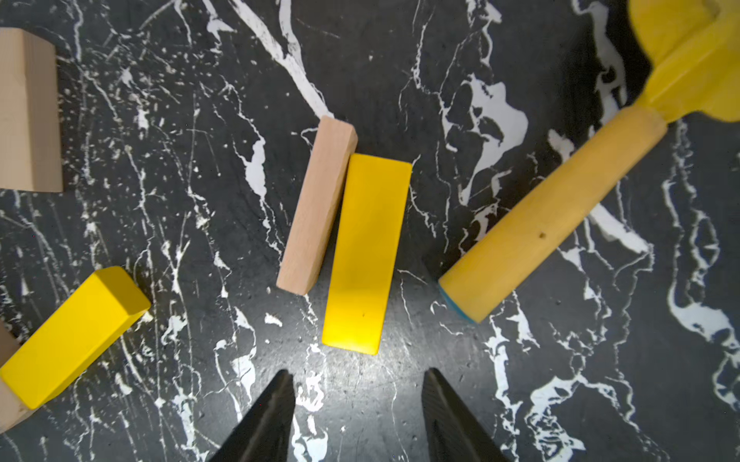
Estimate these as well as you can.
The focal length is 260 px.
The yellow block at pixel column 376, row 189 has a depth from the camera of 0.12 metres.
Edge to edge, the yellow block at pixel column 376, row 189 spans 0.03 metres.
Measured from the camera, the yellow toy shovel at pixel column 528, row 230 is 0.11 metres away.
Measured along its longest side, the yellow block at pixel column 376, row 189 is about 0.09 metres.
